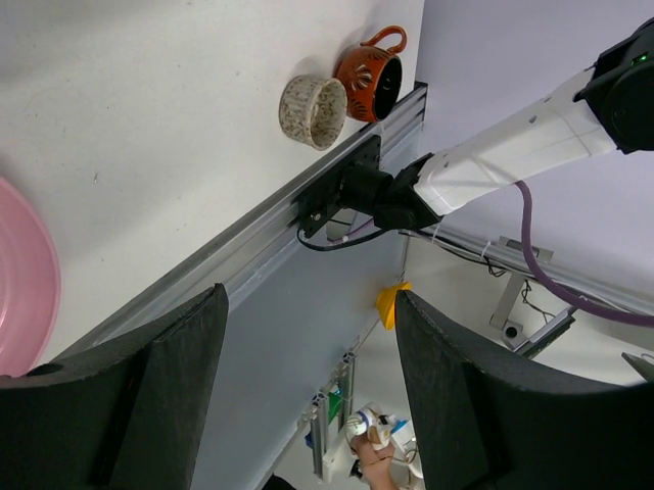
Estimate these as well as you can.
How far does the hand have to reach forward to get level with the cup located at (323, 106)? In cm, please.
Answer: I'd say 31.9 centimetres.
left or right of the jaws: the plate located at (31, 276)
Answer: Left, that's it.
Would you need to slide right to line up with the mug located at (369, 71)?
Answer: yes
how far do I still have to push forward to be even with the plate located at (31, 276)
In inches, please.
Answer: Around 2.1 inches to go.
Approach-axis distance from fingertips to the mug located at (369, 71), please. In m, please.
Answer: Approx. 0.338 metres.
